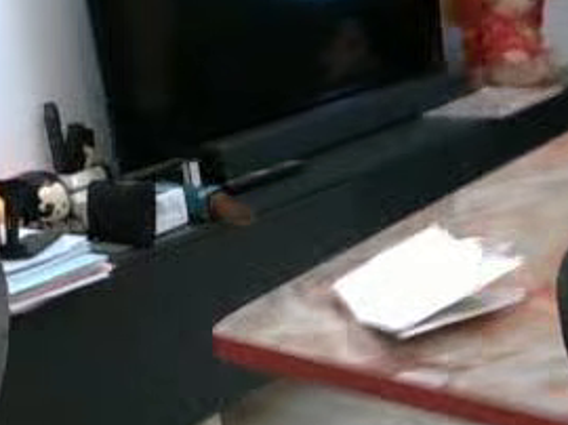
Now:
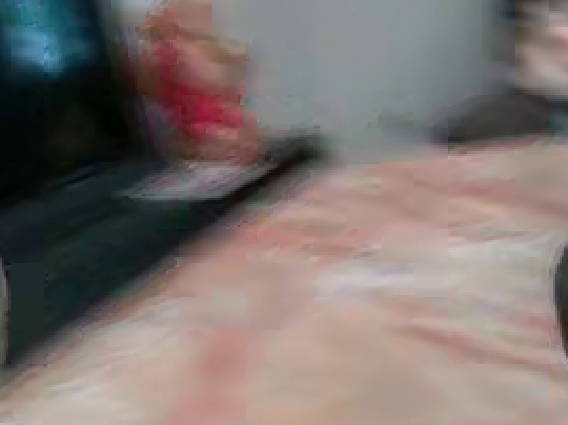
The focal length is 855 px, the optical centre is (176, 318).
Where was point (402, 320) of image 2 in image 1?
out of view
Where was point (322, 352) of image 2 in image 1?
out of view
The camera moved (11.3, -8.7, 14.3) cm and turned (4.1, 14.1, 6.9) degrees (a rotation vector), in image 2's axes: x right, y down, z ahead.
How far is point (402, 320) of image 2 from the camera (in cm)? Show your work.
Same point in image 1: out of view, so can't triangulate
Estimated depth ≈ 54.8 cm
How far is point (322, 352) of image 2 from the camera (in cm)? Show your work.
Same point in image 1: out of view, so can't triangulate
Estimated depth ≈ 53.0 cm
